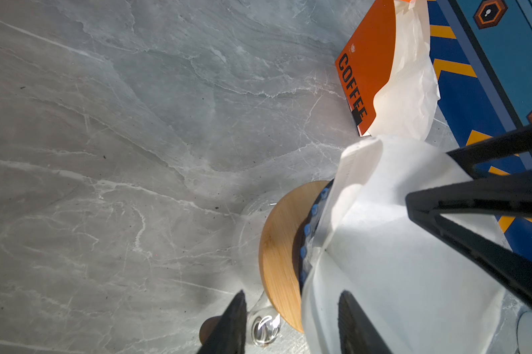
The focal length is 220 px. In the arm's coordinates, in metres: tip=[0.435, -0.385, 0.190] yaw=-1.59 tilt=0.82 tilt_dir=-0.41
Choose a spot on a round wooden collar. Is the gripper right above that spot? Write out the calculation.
Round wooden collar: at (279, 250)
Spot straight below the gripper: (261, 286)
Gap right in the image: about 0.011 m
Gap up in the image: about 0.019 m
Image right, in the arm's axes = (cos(yaw), sin(yaw)) = (cos(-1.59), sin(-1.59)) = (-0.019, -1.000)
Image up, in the arm's axes = (-sin(yaw), cos(yaw)) = (1.000, -0.019)
Move = gap right * image right + gap up * image up = 0.011 * (-0.019, -1.000) + 0.019 * (1.000, -0.019) = (0.019, -0.011) m
New position = tip + move = (0.435, -0.385) + (0.019, -0.011) = (0.454, -0.396) m
Distance to move = sqrt(0.019^2 + (-0.011)^2) = 0.022 m
Lined up (within 0.02 m)? 0.022 >= 0.02, so no
